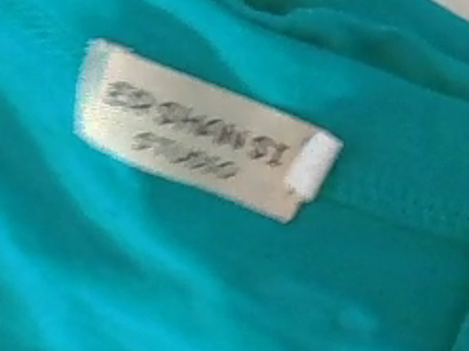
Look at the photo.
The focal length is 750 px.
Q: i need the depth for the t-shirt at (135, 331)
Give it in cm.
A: 13.2 cm
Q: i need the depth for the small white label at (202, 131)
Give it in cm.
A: 11.8 cm
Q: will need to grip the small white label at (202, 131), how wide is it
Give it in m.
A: 0.016 m
